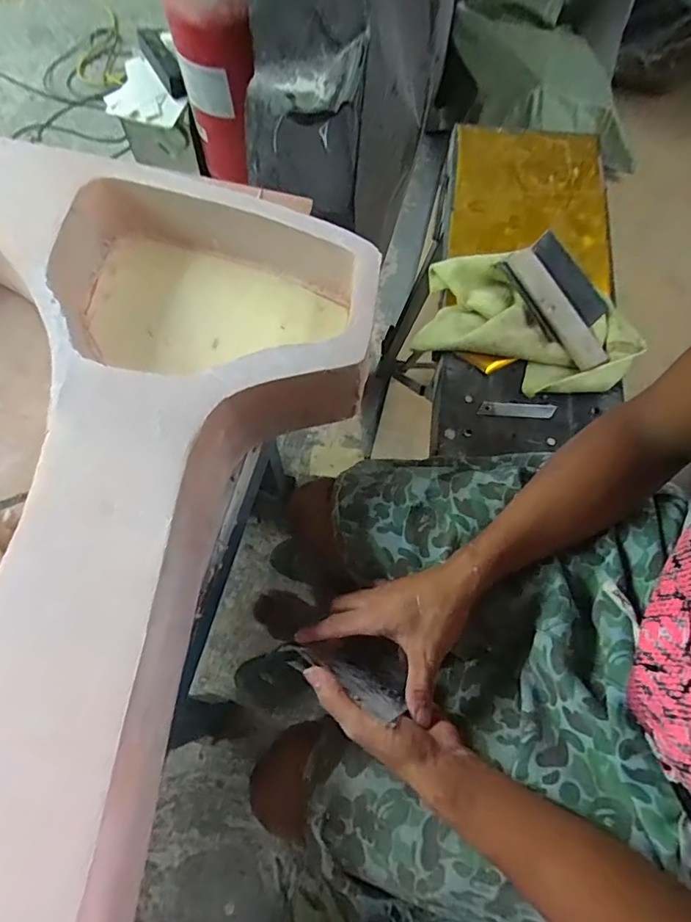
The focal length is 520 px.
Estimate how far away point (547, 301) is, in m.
0.696
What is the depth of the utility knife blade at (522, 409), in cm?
69.7
